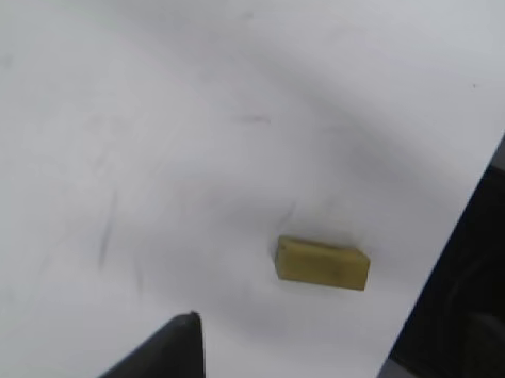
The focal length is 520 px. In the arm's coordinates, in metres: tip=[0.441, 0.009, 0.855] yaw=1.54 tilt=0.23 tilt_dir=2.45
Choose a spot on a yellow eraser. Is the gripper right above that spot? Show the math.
Yellow eraser: pixel (322, 263)
Spot straight below the gripper: (301, 264)
Error right in the picture ≈ 0.007 m
Error up in the picture ≈ 0.000 m
Picture right, in the arm's axes = (cos(yaw), sin(yaw)) = (cos(1.54), sin(1.54)) = (0.031, 1.000)
Picture up, in the arm's axes = (-sin(yaw), cos(yaw)) = (-1.000, 0.031)
Move = error right · picture right + error up · picture up = 0.007 · (0.031, 1.000) + 0.000 · (-1.000, 0.031) = (0.000, 0.007) m
New position = tip + move = (0.441, 0.009) + (0.000, 0.007) = (0.441, 0.016) m
Distance to move = √(0.000² + 0.007²) = 0.007 m
Lined up (within 0.02 m)? 0.007 < 0.02, so yes
